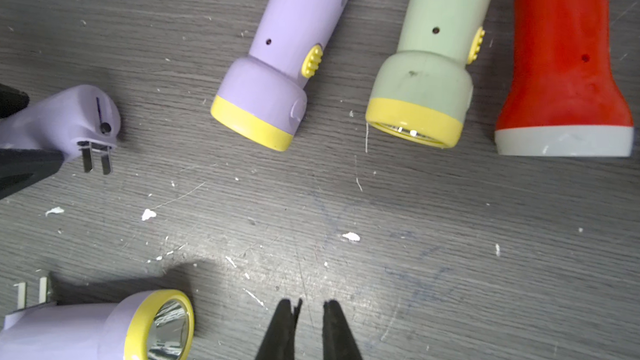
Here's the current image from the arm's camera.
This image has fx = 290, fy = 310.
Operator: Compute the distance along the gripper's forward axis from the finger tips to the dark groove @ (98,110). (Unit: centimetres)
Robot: 10.4
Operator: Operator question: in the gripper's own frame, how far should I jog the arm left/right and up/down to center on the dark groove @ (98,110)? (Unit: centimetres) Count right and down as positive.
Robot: (-13.2, -2.7)
